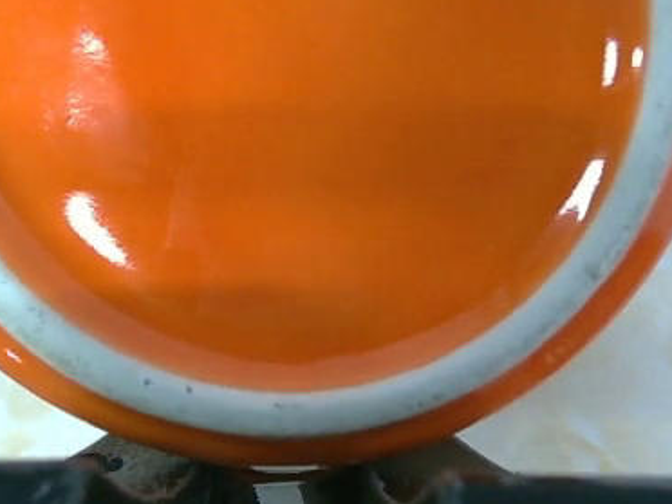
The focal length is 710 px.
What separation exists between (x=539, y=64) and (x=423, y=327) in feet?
0.107

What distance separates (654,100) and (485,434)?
11.3cm

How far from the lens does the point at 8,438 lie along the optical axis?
173 millimetres

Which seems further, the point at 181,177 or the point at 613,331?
the point at 613,331

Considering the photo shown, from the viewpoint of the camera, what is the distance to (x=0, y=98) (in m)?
0.076

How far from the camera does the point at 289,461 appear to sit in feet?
0.256

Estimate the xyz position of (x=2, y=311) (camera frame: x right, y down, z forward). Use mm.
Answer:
(-35, 6, 73)

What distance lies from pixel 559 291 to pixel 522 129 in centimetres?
1.9

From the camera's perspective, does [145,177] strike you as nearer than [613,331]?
Yes

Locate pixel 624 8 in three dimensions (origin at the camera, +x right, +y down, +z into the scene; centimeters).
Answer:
(3.2, -2.7, 7.8)

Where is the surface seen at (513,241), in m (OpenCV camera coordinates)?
(0.020, -0.001, 0.081)

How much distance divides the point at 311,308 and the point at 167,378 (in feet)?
0.057

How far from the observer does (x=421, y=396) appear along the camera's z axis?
7.7cm

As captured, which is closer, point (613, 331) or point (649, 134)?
point (649, 134)

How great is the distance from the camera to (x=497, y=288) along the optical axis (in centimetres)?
8.1

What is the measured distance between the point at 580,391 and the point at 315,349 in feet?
0.367

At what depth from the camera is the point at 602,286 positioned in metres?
0.079

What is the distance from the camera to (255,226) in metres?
0.080

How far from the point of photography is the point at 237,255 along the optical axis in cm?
7.9

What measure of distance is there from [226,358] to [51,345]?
0.061 ft

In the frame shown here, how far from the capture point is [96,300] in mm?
77
